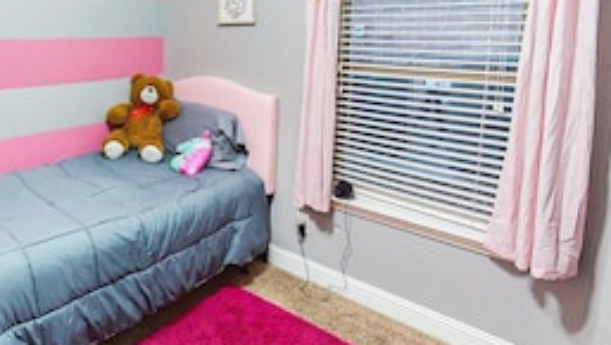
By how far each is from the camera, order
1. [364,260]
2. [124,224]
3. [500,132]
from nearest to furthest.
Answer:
[124,224] → [500,132] → [364,260]

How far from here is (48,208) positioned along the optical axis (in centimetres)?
189

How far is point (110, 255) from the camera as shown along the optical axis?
1802mm

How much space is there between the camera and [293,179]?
9.21ft

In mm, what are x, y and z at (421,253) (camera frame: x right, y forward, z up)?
(462, 2575, -336)

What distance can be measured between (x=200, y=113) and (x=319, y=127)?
2.52ft

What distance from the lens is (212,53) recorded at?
113 inches

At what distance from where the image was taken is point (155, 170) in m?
2.56

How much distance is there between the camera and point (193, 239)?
2246 mm

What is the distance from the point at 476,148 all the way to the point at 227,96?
1.32m

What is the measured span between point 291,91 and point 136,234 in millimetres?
1239

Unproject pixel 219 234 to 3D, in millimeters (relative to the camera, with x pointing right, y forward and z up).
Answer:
(-475, 2446, -305)

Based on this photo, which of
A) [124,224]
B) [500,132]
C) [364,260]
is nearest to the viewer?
[124,224]

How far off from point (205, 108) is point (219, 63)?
31cm

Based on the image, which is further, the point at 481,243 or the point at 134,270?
the point at 481,243

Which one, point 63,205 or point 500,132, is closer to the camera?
point 63,205

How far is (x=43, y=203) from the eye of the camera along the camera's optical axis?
193cm

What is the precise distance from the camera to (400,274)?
2653mm

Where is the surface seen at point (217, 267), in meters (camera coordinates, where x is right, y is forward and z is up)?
(-0.49, 2.45, -0.47)

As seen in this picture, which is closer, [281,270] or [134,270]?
[134,270]

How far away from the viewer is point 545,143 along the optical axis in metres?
2.08

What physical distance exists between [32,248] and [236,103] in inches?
61.2

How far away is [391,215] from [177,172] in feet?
3.63
